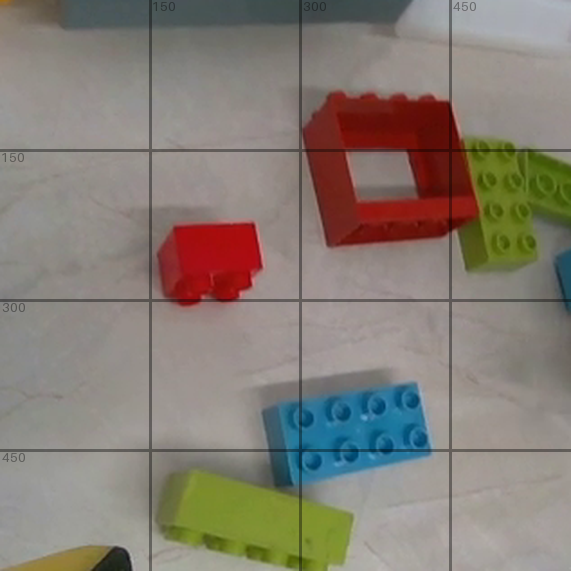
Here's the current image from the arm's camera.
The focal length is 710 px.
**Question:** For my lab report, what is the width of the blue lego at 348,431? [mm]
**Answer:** 31

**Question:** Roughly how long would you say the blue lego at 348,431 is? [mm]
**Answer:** 66

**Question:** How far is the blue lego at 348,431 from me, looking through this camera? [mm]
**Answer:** 279

